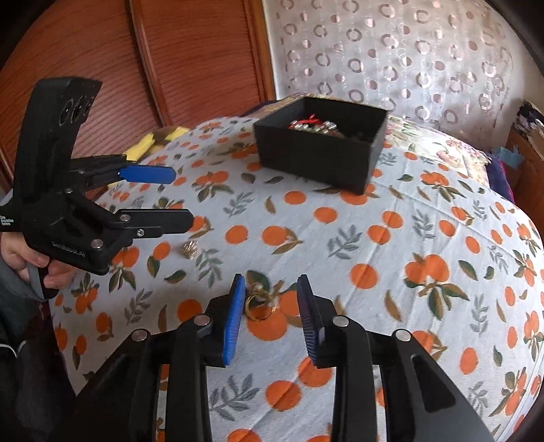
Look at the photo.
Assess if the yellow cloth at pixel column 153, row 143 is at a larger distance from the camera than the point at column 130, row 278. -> yes
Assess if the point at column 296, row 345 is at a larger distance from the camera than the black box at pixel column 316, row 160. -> no
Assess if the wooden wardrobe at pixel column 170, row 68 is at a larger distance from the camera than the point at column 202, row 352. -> yes
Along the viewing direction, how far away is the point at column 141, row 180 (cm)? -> approx. 17.8 centimetres
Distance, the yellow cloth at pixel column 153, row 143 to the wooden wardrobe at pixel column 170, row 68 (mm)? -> approx. 460 millimetres
